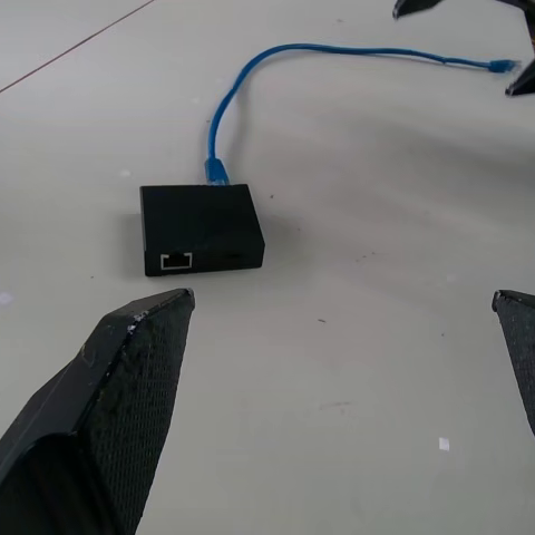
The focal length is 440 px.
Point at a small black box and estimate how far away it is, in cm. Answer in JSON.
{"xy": [198, 227], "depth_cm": 20.3}
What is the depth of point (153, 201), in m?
0.21
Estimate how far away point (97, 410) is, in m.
0.06
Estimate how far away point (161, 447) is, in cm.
7.9
